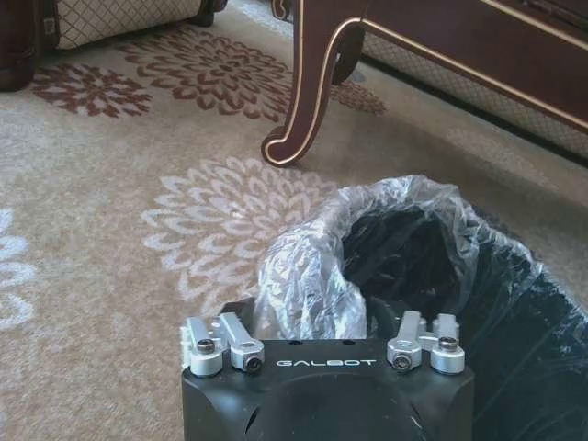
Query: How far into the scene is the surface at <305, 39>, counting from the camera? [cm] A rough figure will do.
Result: 60 centimeters
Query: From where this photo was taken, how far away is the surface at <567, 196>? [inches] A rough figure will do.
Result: 52 inches
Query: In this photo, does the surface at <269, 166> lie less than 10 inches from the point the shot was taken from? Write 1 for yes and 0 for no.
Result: 0
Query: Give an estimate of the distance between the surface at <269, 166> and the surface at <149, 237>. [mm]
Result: 315 millimeters
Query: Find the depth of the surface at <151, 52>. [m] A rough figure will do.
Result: 0.94 meters
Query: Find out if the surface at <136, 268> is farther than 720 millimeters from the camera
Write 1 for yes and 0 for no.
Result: 0
